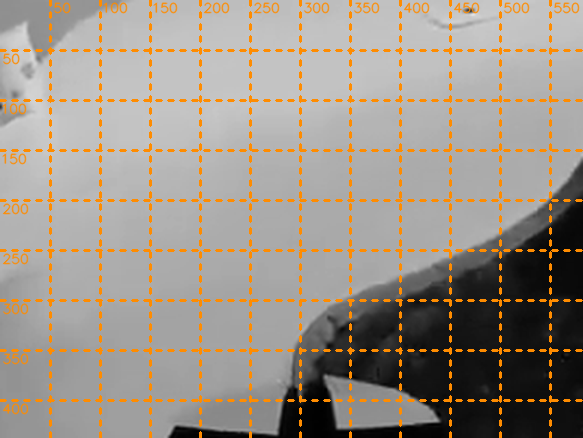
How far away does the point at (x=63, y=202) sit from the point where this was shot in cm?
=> 25.5 cm.
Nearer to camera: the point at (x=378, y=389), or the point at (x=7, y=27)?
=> The point at (x=378, y=389).
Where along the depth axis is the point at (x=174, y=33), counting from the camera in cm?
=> 47.2 cm.
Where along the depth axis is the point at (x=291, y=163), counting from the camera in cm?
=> 22.3 cm.
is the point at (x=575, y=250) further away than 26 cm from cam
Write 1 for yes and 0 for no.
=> 0
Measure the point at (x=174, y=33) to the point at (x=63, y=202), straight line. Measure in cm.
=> 29.3 cm.
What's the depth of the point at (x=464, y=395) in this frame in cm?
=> 10.7 cm.
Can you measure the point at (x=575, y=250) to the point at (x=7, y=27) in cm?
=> 315.4 cm.
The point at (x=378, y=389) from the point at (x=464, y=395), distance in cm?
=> 2.6 cm.
